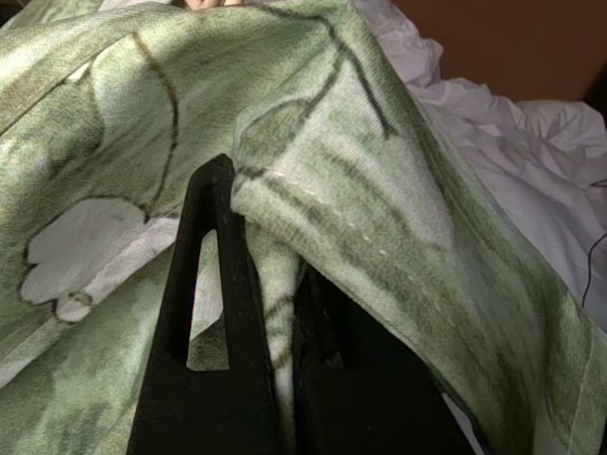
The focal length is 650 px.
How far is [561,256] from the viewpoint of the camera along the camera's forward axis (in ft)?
4.008

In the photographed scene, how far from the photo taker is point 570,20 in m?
2.176

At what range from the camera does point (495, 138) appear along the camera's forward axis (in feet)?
5.186

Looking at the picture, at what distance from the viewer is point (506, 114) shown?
173.3 cm

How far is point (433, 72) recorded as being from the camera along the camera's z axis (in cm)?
168.7
